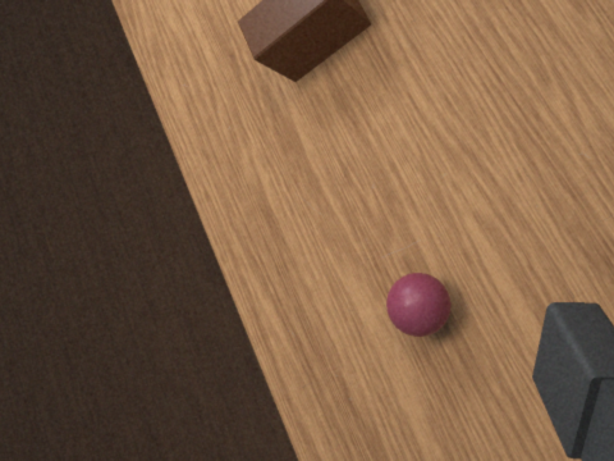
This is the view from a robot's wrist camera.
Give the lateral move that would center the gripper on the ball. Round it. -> right by 6 cm
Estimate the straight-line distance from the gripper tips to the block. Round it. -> 36 cm
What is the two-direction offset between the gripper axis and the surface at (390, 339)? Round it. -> right by 5 cm, down by 20 cm
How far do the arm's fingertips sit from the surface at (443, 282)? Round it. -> 32 cm
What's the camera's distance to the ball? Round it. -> 37 cm
